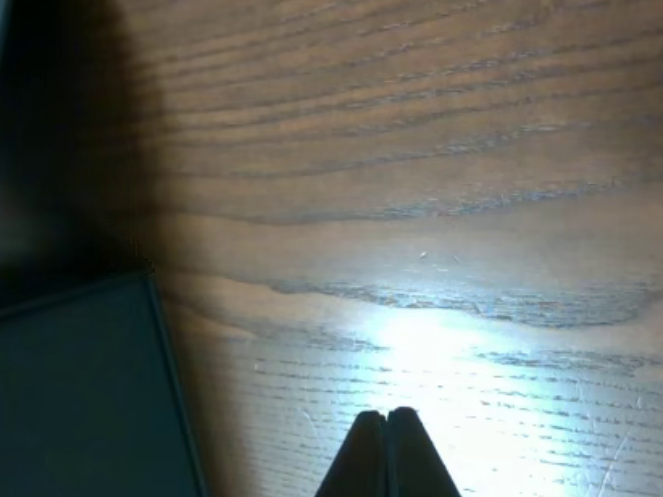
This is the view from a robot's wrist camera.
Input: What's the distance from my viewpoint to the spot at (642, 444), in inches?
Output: ~5.6in.
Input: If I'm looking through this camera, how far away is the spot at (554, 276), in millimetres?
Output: ~145mm.
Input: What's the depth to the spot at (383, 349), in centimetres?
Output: ~18.1cm.
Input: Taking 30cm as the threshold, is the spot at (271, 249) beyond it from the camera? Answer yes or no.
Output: No.
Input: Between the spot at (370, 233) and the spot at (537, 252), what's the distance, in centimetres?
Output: ~5.4cm.
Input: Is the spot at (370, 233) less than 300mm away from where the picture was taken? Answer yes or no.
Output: Yes.
